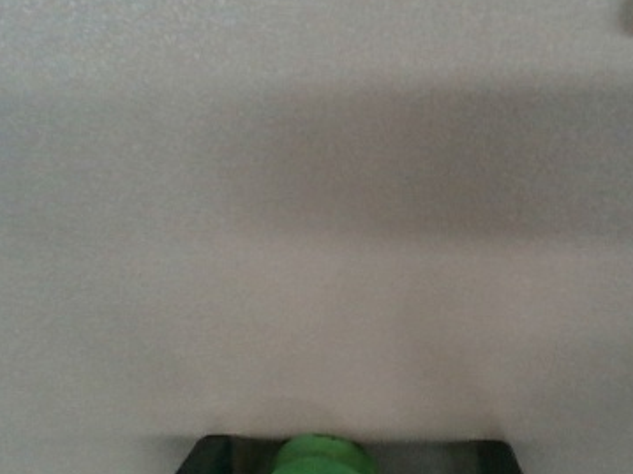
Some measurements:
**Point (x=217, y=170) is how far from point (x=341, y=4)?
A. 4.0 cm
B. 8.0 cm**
A. 4.0 cm

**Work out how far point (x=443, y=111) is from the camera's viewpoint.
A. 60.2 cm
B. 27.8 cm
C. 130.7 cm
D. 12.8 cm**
D. 12.8 cm

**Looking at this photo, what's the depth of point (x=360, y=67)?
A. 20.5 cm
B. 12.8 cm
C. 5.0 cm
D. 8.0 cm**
B. 12.8 cm

